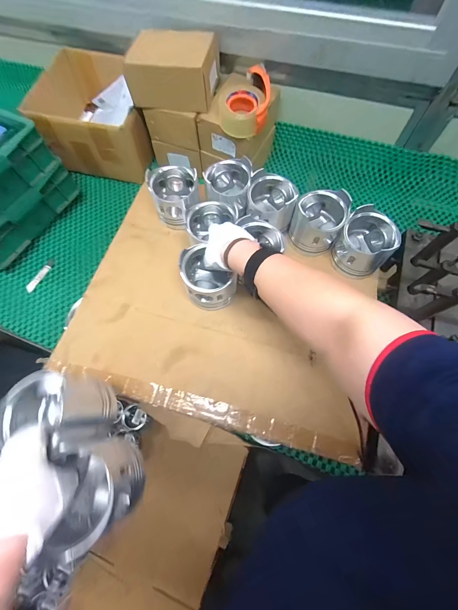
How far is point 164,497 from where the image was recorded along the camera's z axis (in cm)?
114.3

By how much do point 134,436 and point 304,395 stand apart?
956 mm

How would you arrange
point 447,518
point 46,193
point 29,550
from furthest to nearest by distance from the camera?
point 46,193 > point 29,550 > point 447,518

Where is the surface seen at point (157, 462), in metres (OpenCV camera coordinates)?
(-0.322, 0.705, 1.181)

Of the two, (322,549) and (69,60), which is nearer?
(322,549)

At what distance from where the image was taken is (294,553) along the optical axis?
0.267m

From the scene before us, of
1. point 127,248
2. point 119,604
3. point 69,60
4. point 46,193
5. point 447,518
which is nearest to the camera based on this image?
point 447,518

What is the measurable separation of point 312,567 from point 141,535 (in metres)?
1.167

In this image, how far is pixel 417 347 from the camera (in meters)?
0.232

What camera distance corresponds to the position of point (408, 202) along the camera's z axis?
33.76 inches

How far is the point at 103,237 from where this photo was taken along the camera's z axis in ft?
2.588

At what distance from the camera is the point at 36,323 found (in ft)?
2.235

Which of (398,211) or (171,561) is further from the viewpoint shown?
(171,561)

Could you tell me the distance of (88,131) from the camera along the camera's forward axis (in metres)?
0.704

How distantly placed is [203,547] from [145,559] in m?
0.236

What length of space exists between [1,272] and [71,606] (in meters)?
1.228

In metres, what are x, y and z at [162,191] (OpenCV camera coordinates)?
(-0.157, -0.265, 0.618)

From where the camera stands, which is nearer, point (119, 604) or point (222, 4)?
point (222, 4)

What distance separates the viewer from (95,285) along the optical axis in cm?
58.2

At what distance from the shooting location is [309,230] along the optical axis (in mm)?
534

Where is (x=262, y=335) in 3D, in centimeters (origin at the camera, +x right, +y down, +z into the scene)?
(6.6, 6.1, 52.0)

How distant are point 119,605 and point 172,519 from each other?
0.310 meters

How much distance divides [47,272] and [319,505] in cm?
81.7
